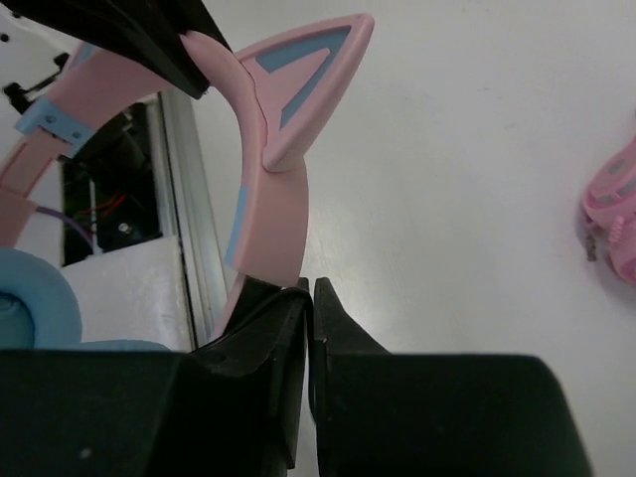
[request] Estimate the camera's range to pixel column 584, row 205. A rough figure will do. Use a full sentence.
[reply] From where the picture was taken, pixel column 584, row 205 is about 41 centimeters away.
[request] Could you estimate how far pixel column 374, row 171 is from the camera? A rough figure will do. Use a full sentence.
[reply] Pixel column 374, row 171 is at a depth of 46 centimeters.
[request] At what distance from the camera does pixel column 190, row 260 appear? A rough figure will do. Use a full sentence.
[reply] The camera is separated from pixel column 190, row 260 by 42 centimeters.
[request] How far does the camera sit from pixel column 320, row 224? A rough figure will do. Use a full sentence.
[reply] The range from the camera to pixel column 320, row 224 is 44 centimeters.
[request] Work out whether pixel column 607, row 350 or pixel column 528, row 157 is the more distant one. Use a full sentence.
[reply] In this photo, of pixel column 607, row 350 and pixel column 528, row 157, the more distant one is pixel column 528, row 157.
